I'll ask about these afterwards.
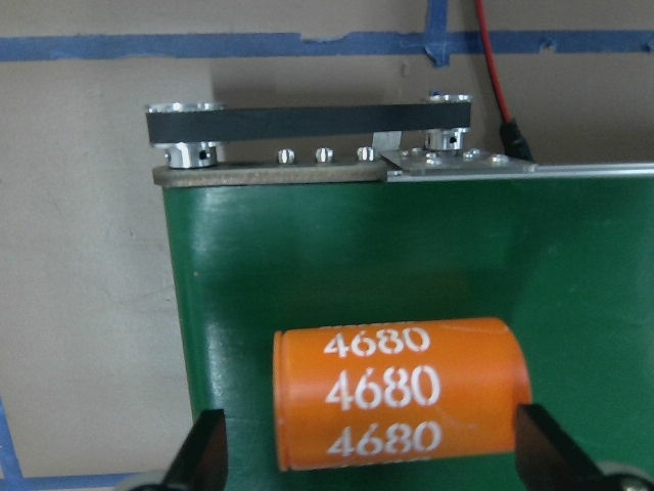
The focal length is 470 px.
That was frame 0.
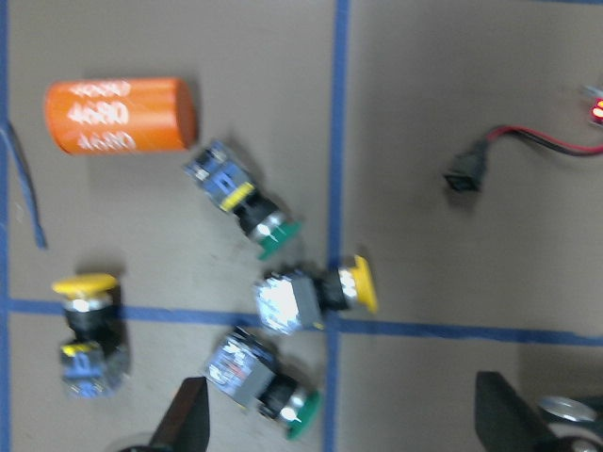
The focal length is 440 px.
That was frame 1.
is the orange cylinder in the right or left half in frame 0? Right
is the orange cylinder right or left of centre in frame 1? Left
